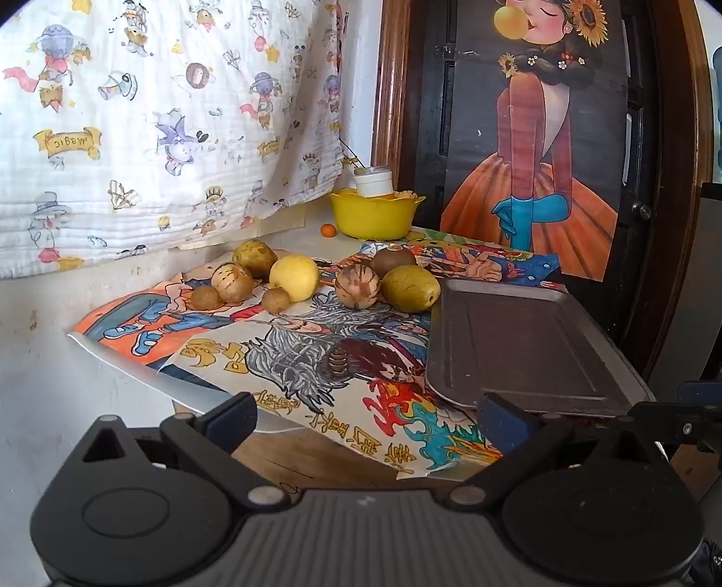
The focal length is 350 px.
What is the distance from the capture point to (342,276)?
0.38 m

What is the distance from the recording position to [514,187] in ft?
3.21

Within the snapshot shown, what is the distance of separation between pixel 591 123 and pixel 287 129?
95.3 centimetres

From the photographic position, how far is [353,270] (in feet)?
1.23

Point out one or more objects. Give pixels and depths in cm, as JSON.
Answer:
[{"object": "yellow lemon", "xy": [295, 278], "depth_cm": 37.4}, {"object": "small orange fruit", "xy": [328, 230], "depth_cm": 75.8}, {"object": "empty grey metal tray", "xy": [527, 347], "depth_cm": 32.2}, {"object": "green pear", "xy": [411, 288], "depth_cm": 36.9}, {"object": "striped round fruit", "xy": [357, 286], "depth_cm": 36.9}, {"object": "yellow bowl", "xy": [371, 217], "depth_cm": 70.3}]

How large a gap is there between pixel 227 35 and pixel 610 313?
4.314 feet

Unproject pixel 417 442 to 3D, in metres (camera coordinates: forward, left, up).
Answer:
(0.191, -0.034, -0.089)

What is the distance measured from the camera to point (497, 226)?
1.03 metres

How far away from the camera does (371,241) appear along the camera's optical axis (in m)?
0.75

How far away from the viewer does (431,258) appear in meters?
0.61

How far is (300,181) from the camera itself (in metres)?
0.63

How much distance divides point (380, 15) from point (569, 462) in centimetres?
104.5

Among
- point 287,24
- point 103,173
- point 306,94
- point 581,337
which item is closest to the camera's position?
point 103,173

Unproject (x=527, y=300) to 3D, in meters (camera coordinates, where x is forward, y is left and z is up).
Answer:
(0.449, -0.237, -0.008)

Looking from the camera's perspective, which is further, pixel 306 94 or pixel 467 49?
pixel 467 49

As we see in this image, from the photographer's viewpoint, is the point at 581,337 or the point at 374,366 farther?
the point at 581,337

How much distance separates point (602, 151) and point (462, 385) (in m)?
1.06

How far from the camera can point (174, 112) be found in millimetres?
295
